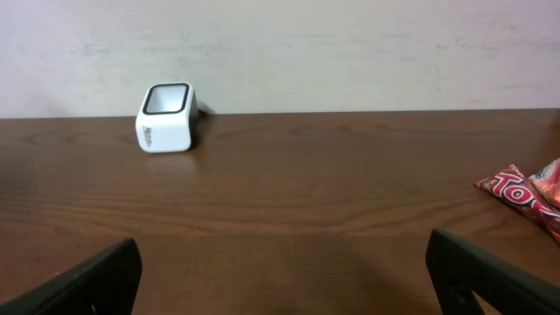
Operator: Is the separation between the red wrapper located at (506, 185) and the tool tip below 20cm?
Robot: no
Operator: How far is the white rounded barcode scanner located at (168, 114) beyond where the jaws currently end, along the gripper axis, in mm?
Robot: ~365mm
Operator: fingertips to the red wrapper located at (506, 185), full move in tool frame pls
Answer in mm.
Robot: right 283mm, down 107mm, forward 234mm
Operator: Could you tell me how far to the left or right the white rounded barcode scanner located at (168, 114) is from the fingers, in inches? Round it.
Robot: left 7in
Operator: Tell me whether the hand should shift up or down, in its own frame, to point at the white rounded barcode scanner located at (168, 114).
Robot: down
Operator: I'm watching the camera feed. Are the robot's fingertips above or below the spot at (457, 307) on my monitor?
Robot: above
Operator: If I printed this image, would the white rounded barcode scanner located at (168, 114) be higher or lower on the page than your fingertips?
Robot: higher
